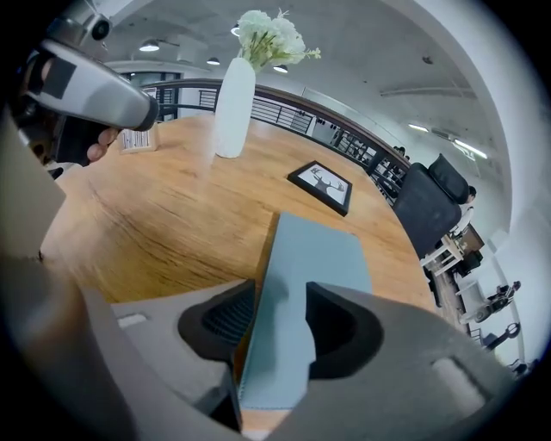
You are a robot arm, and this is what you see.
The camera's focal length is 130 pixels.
What distance is pixel (377, 114) from the camera at? In cm, please.
382.8 cm.
Pixel (335, 281) is how far from the camera? In cm, please.
14.6 cm.
What's the depth to pixel (257, 229)? In cm, please.
17.3 cm.
Pixel (303, 108) and pixel (294, 201): which of them is farther from the lens?
Pixel (303, 108).
How far is pixel (317, 104) from where the picture was taken? In cm, please.
67.1 cm.
Distance of pixel (303, 108) relative to pixel (293, 260)? In cm, please.
96.1 cm.
How far does pixel (293, 260) lie from the point of view of this shot? In cm, please.
15.2 cm.
